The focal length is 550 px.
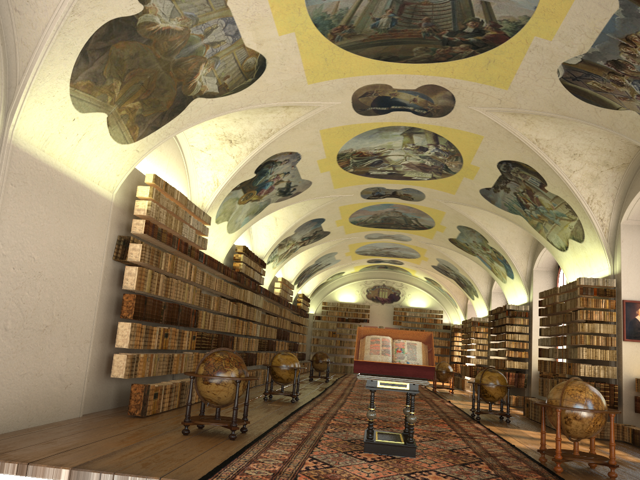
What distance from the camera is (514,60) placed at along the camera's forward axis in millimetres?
10550

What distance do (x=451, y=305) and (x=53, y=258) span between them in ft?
110

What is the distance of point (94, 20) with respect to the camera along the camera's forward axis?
780 centimetres

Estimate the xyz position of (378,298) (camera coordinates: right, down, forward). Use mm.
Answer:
(4196, 3400, 39791)

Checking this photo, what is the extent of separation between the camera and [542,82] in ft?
35.6

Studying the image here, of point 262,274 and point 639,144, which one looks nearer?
point 639,144

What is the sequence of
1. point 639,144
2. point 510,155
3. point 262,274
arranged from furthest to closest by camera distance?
point 262,274 > point 510,155 > point 639,144

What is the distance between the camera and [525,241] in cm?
2127

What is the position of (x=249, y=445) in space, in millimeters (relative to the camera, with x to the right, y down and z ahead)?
(-1076, 2956, 8408)

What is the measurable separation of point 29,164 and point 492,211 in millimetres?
14948

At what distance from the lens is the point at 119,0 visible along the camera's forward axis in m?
7.78

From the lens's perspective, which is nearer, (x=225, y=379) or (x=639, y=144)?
(x=225, y=379)

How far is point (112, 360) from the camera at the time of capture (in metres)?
11.3

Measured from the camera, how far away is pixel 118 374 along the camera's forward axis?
10.6 meters

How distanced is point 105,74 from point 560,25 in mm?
7413

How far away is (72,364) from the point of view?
9664 mm

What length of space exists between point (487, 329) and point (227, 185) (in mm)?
18821

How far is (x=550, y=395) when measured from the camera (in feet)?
29.3

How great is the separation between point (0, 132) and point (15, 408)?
3991mm

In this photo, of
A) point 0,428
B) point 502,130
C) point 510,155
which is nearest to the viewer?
point 0,428

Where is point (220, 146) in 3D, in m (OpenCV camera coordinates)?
(-2.57, -2.71, 14.37)

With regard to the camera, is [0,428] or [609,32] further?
[609,32]

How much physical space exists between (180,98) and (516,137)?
795 centimetres
